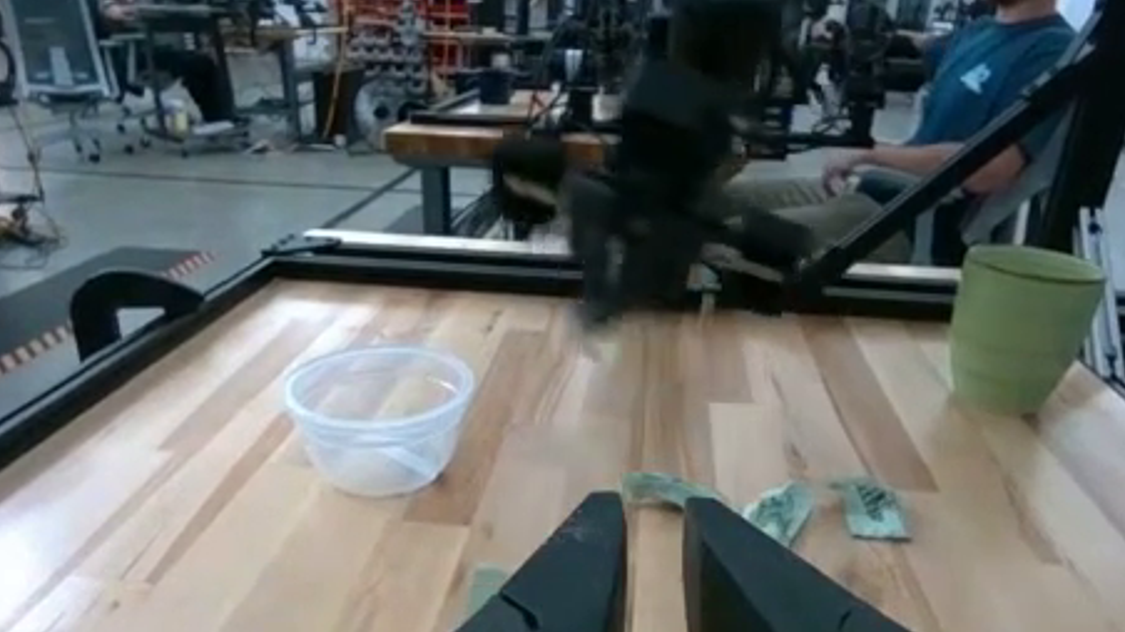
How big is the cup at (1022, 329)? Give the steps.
Real span ~ 12.0 cm
Endpoints: (1006, 411), (1039, 250)
Apparent span = sqrt((1039 - 1006)**2 + (411 - 250)**2) = 164 px
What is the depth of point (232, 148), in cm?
498.3
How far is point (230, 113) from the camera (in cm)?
462.3
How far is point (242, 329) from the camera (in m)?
0.652
